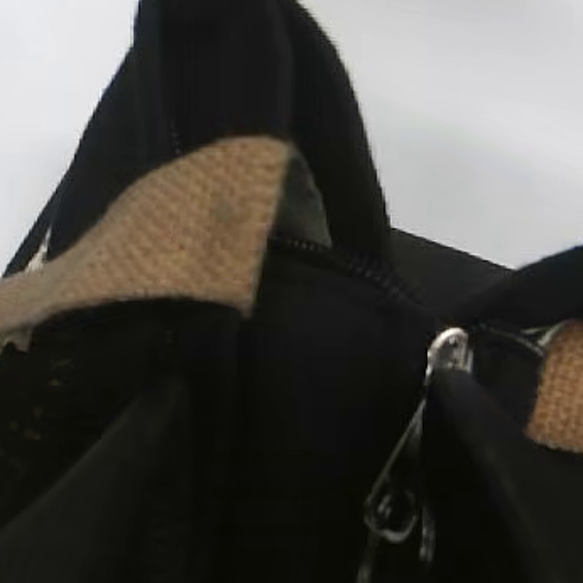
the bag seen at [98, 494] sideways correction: 2.3 centimeters left
